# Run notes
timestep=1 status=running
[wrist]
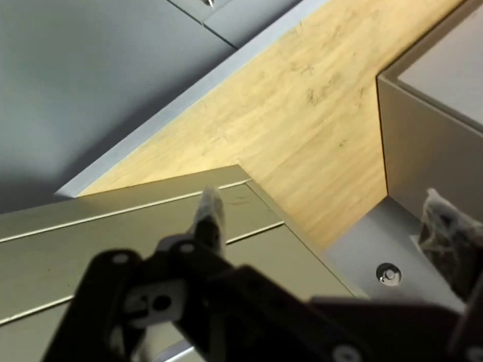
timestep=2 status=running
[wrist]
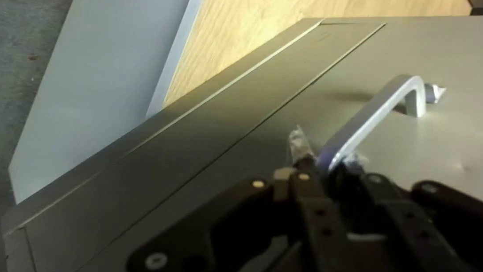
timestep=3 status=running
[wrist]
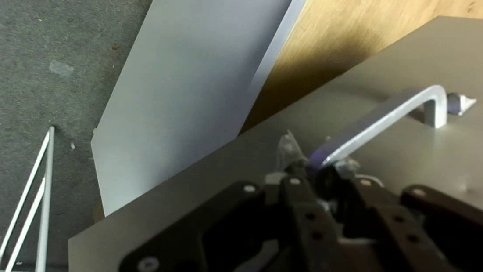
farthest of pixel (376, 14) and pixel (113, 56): Pixel (113, 56)
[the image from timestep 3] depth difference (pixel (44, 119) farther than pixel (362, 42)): 0.673 m
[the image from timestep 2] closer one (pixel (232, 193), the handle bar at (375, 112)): Pixel (232, 193)
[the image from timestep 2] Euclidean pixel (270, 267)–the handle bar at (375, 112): 0.105 m
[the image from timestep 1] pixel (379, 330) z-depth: 0.086 m
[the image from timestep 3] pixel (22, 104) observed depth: 1.037 m
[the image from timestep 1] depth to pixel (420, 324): 0.088 m
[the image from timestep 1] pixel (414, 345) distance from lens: 0.082 m
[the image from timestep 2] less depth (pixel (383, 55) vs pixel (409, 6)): Pixel (383, 55)
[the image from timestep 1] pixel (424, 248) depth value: 0.158 m
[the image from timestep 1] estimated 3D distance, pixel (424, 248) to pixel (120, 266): 0.123 m
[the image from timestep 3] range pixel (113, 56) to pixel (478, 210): 1.154 m
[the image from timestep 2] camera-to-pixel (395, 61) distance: 0.252 m
